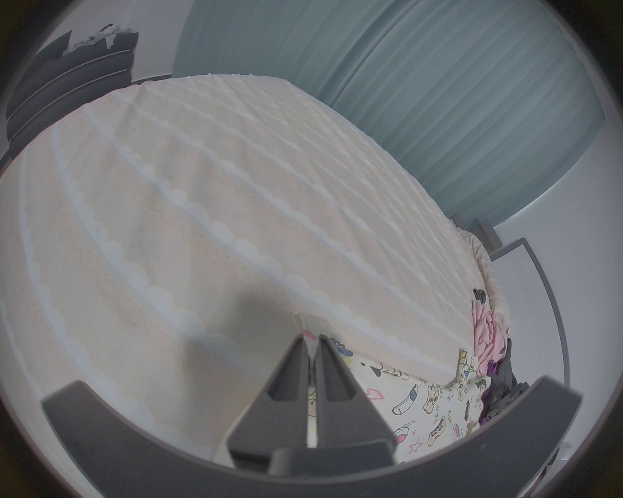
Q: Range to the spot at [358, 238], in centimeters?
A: 24.1cm
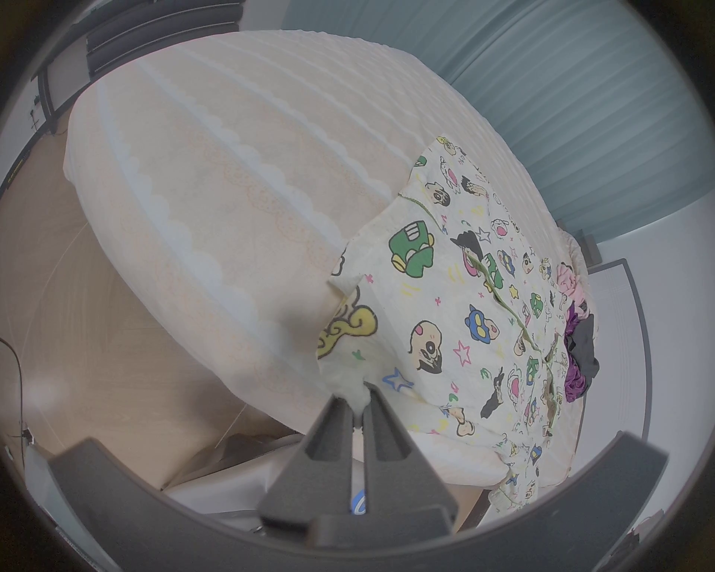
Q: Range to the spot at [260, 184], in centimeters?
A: 12.0cm
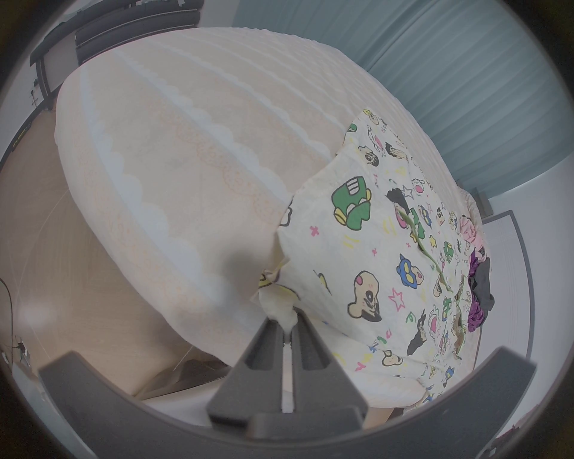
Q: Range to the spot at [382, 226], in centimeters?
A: 14.2cm
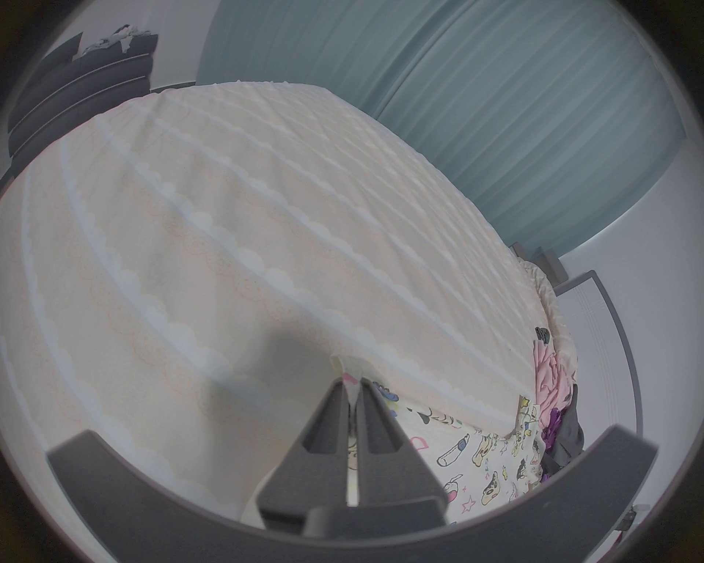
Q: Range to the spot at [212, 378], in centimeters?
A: 9.1cm
